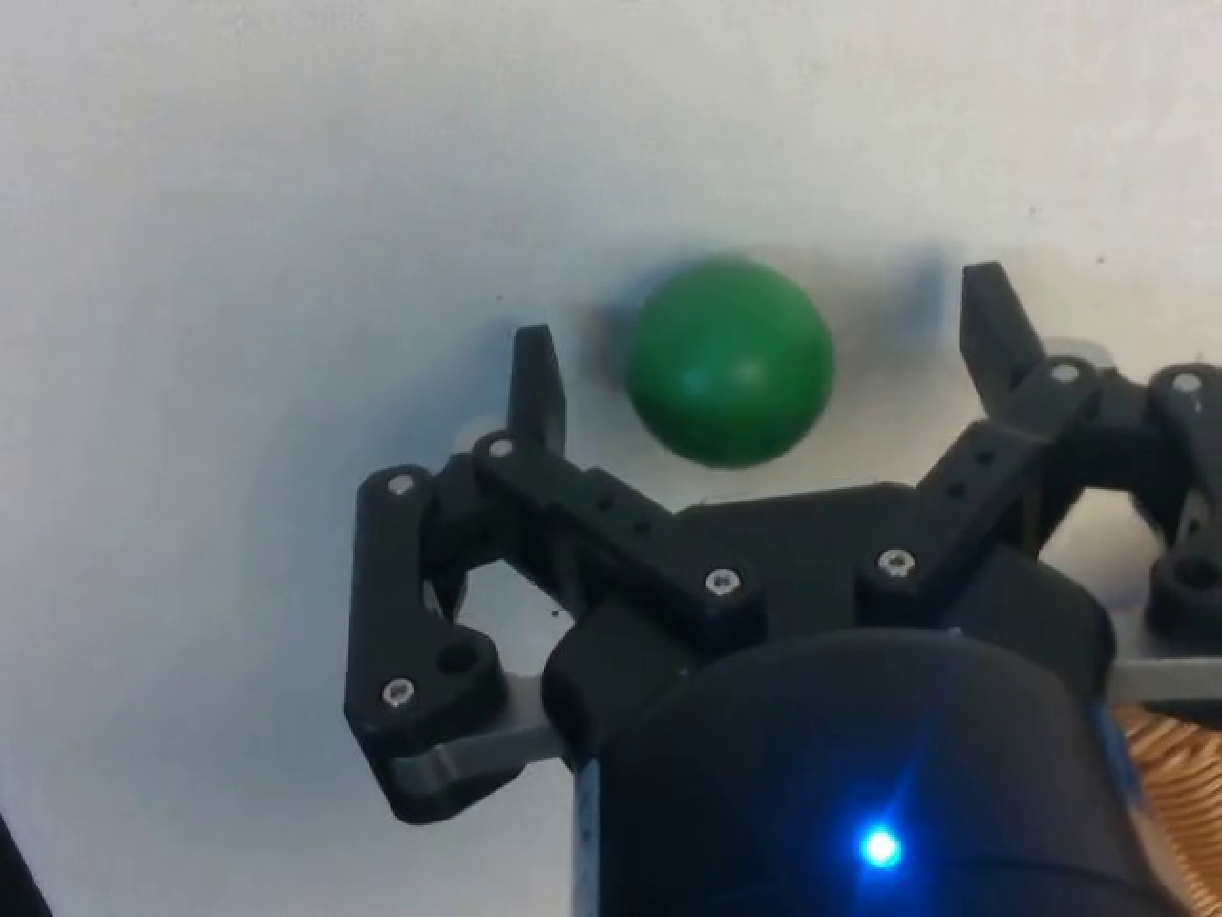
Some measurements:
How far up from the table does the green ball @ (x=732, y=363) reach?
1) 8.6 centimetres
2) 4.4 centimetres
2

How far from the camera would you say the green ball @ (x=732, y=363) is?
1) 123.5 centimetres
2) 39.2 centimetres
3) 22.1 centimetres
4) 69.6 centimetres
3

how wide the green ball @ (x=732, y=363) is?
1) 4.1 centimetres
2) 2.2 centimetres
1

